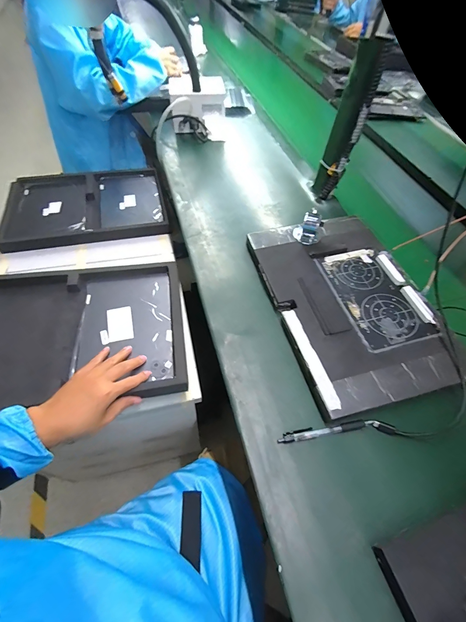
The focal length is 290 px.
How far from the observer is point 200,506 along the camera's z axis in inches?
18.55

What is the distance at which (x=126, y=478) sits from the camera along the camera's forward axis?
92.4 centimetres

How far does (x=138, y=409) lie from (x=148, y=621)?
28.0cm

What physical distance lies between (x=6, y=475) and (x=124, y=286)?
0.365 m

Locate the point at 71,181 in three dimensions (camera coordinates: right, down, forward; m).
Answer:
(-0.478, -0.383, 0.857)

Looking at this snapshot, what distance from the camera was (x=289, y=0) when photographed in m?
1.752

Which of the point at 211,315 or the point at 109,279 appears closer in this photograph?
the point at 211,315

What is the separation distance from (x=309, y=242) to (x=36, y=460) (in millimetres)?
574

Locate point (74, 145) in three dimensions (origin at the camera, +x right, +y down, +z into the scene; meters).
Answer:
(-0.573, -0.597, 1.042)

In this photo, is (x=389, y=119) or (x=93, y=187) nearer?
(x=93, y=187)

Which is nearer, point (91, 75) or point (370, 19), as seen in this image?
point (370, 19)

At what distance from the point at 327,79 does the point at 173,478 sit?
57.55 inches

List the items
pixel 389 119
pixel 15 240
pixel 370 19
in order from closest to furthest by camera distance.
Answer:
1. pixel 370 19
2. pixel 15 240
3. pixel 389 119

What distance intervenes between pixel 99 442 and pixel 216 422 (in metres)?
0.459

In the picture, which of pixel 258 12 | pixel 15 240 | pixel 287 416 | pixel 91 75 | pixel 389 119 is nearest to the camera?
pixel 287 416

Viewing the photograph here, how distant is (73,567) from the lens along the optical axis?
0.927 ft

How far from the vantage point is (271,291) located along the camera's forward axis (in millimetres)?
519

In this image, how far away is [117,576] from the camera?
0.300m

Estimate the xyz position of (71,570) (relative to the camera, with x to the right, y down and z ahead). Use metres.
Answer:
(-0.157, 0.252, 0.280)

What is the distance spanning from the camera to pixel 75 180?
0.862 m

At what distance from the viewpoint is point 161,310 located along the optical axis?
58.2 centimetres

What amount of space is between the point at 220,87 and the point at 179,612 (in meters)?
1.116

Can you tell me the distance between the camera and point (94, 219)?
769mm
